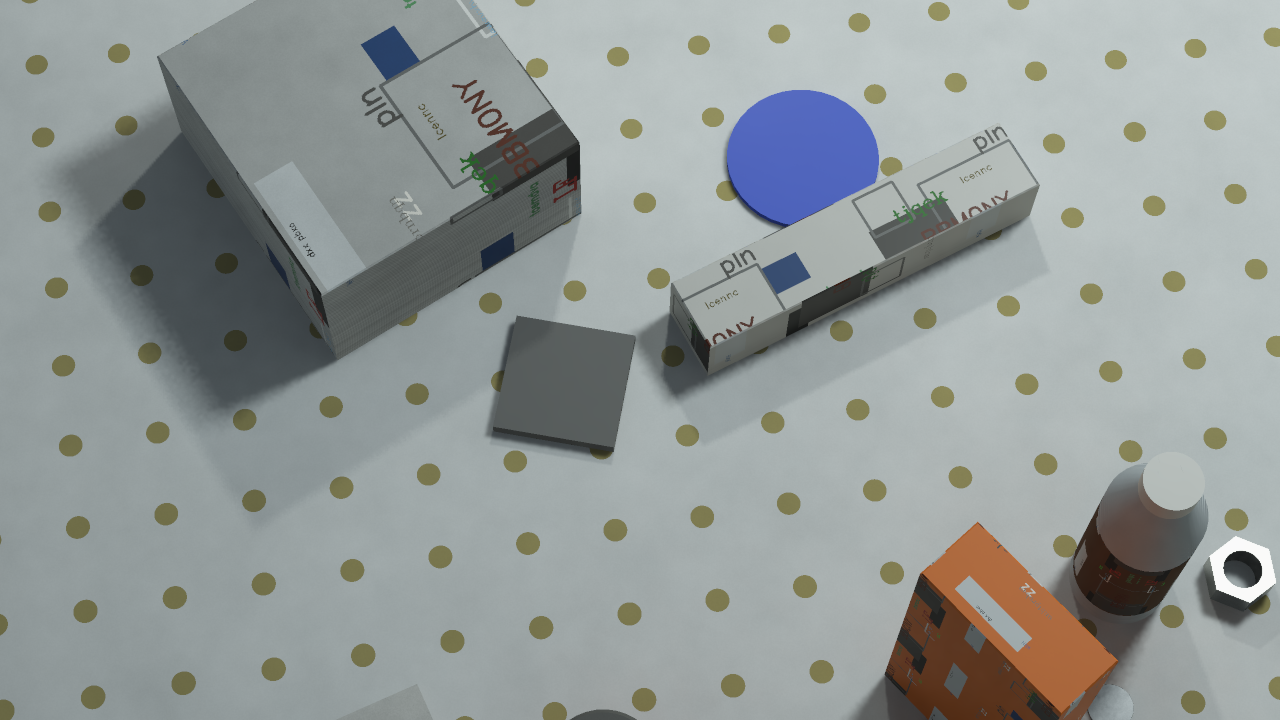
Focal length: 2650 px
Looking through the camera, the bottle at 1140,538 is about 1.3 meters away.
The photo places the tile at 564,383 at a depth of 1.4 meters.
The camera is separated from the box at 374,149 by 1.4 meters.
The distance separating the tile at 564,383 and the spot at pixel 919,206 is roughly 0.2 meters.
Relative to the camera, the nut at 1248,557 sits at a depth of 1.4 meters.
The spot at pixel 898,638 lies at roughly 1.3 meters from the camera.
